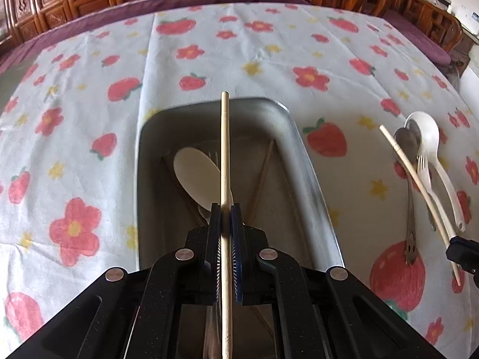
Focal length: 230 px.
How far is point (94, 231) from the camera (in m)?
0.18
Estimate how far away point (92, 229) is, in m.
0.18
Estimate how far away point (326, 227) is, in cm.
13.2
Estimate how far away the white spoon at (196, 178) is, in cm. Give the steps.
Real size: about 3.1 cm
Opposite edges: (185, 189), (214, 163)
Size in pixels = sqrt((214 - 185)^2 + (189 - 163)^2) = 39 px
Distance = focal length * real size / size in pixels = 230 * 3.1 / 39 = 18.3 cm
